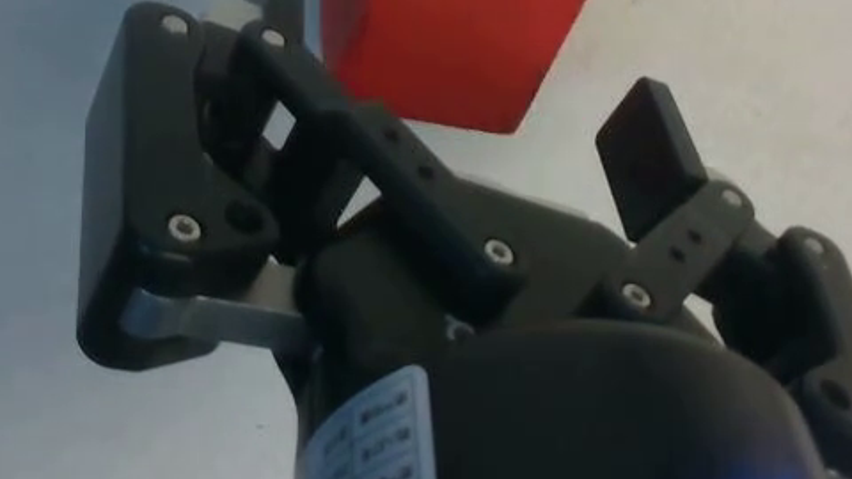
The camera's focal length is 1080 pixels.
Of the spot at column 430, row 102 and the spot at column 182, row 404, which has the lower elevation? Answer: the spot at column 182, row 404
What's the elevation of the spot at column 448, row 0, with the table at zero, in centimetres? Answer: 5.9 centimetres
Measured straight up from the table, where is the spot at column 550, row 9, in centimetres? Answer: 6.0 centimetres
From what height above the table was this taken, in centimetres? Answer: 25.1 centimetres
